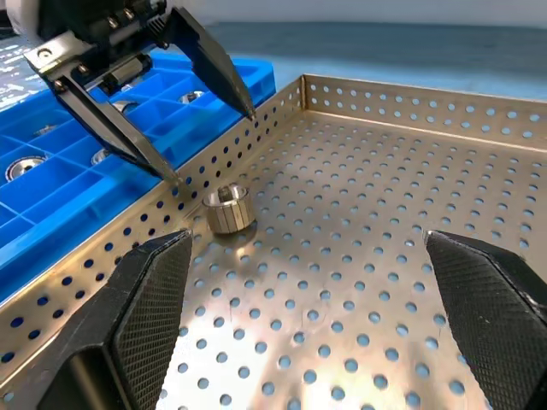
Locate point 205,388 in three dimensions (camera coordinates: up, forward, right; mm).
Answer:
(-90, 166, -30)

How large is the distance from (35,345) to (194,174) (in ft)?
0.479

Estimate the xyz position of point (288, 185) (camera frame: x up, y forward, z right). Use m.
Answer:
(0.017, 0.275, 0.018)

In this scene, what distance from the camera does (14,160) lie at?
0.306 meters

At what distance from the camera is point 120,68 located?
0.196m

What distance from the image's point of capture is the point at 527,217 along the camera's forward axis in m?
0.217

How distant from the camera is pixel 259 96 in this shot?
0.314m

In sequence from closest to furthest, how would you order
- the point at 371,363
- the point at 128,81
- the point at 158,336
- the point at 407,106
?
the point at 158,336
the point at 371,363
the point at 128,81
the point at 407,106

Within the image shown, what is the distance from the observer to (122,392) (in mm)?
61

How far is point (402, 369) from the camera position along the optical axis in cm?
16.0

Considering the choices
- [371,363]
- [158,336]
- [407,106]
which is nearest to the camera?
[158,336]

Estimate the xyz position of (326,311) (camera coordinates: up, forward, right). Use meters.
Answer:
(-0.059, 0.188, 0.034)

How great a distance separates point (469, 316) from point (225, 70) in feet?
0.592

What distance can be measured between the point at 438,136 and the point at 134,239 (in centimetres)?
26.9

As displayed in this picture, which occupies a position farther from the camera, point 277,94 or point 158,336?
point 277,94

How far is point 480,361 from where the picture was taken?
7.7cm

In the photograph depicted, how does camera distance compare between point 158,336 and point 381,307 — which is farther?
point 381,307

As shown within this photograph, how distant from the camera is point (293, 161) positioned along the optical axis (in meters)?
0.299

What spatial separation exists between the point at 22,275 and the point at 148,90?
28.1 centimetres

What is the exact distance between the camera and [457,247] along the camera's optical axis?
0.088 metres

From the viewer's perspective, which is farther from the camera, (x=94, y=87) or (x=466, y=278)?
(x=94, y=87)
